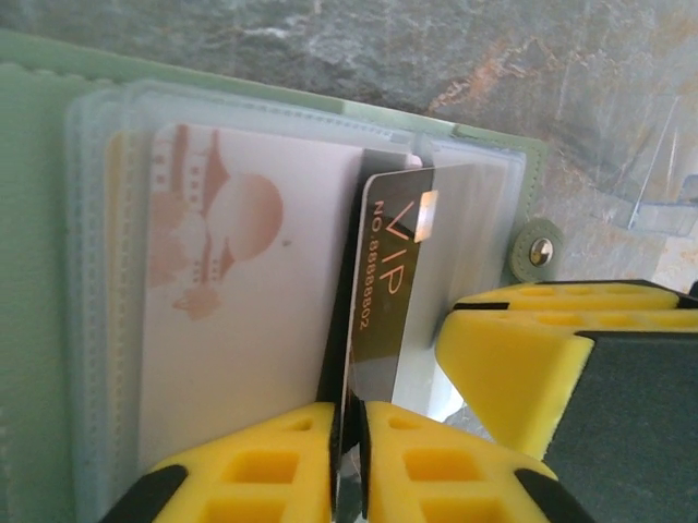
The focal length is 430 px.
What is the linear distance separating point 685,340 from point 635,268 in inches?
15.77

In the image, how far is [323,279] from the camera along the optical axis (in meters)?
0.076

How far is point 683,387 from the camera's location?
86 millimetres

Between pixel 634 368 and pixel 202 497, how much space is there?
0.085 m

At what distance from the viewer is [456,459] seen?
7.0 centimetres

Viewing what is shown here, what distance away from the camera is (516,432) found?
0.321ft

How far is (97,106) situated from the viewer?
5.4 cm

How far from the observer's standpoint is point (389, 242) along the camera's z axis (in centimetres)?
8.3

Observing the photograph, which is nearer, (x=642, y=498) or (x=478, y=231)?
(x=642, y=498)

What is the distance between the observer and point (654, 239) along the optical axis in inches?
18.08

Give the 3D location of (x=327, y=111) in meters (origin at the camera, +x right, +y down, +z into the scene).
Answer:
(-0.003, -0.029, 0.083)

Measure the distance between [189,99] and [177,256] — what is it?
0.023 metres

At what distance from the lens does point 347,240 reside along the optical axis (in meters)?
0.077

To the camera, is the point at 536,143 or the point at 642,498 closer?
the point at 642,498

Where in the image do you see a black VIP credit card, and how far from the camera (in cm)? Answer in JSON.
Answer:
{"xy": [385, 300], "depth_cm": 8.7}

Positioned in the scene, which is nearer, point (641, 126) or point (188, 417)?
point (188, 417)

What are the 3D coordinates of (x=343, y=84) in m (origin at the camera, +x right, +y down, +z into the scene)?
(0.000, -0.035, 0.083)

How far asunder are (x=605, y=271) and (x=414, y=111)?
286 mm

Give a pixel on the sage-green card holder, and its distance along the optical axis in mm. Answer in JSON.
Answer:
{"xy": [32, 219], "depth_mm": 54}
